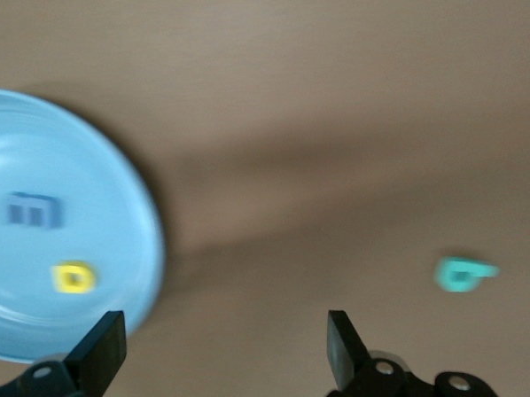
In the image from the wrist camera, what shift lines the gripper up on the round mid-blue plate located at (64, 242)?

4.9 inches to the left, then 0.6 inches up

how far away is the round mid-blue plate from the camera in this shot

roughly 9.8 inches

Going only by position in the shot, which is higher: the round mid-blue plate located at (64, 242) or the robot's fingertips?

the round mid-blue plate located at (64, 242)

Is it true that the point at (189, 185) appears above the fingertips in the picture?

yes

